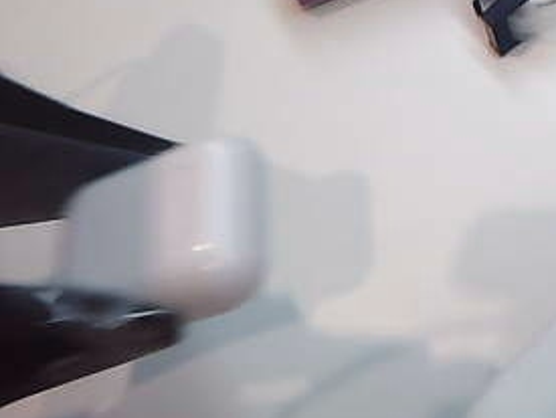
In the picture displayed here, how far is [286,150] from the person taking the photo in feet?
1.180

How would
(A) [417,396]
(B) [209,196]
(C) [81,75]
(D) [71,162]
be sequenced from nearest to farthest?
(B) [209,196], (D) [71,162], (A) [417,396], (C) [81,75]

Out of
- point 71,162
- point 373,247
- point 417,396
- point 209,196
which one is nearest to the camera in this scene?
point 209,196

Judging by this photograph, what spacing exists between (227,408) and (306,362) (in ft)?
0.097

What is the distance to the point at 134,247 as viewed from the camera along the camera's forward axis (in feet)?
0.724

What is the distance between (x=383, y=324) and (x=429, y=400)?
3.2cm

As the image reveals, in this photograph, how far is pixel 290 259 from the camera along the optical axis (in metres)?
0.331

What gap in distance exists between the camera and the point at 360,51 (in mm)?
371

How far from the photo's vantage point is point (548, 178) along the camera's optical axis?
0.981 ft

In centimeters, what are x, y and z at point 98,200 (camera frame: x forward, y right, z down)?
(23.8, -4.4, -0.2)

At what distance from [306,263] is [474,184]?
65 mm

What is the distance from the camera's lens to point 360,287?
0.311 metres

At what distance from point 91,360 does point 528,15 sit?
199 millimetres

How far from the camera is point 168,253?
0.214 m

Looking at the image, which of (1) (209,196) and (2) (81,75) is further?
(2) (81,75)

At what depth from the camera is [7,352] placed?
220 mm

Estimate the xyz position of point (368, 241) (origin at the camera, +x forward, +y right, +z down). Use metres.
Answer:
(0.319, 0.031, 0.011)

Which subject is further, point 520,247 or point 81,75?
point 81,75

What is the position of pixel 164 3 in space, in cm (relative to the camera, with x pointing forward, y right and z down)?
(44.5, -5.3, -9.7)

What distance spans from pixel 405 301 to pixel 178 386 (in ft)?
0.272

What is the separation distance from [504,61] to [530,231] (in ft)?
0.248

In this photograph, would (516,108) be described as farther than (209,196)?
Yes

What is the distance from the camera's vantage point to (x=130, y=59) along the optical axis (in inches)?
17.03
